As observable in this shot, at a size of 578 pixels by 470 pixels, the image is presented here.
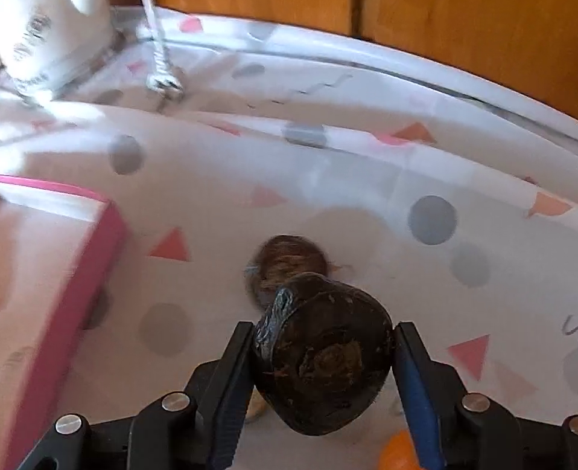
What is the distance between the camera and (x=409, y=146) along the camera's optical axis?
213 millimetres

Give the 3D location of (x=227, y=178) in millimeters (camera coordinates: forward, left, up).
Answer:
(245, 42, 38)

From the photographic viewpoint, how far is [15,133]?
12.02 inches

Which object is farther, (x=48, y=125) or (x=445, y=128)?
(x=48, y=125)

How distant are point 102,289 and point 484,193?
0.797 feet

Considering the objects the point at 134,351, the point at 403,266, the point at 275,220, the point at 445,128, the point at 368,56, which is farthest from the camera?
the point at 368,56

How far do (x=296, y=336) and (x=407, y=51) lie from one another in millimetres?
290

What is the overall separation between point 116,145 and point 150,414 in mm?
235

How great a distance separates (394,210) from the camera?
0.732ft

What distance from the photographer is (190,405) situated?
0.076 m

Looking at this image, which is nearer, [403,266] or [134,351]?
[134,351]

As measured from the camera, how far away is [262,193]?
241mm

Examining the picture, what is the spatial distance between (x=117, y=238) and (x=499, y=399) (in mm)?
242

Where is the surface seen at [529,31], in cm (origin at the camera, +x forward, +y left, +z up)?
(21.5, -18.6, 16.3)

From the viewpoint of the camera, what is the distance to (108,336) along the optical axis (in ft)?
0.627

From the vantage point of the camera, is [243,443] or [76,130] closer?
[243,443]

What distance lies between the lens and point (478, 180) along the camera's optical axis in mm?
205

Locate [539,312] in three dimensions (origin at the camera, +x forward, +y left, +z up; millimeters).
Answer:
(183, -150, -48)

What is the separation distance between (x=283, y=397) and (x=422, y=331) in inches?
4.44

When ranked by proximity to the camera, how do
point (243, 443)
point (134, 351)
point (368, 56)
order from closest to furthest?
1. point (243, 443)
2. point (134, 351)
3. point (368, 56)

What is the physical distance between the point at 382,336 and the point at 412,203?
0.436 feet

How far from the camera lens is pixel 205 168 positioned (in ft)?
0.811

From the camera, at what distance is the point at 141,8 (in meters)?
0.384
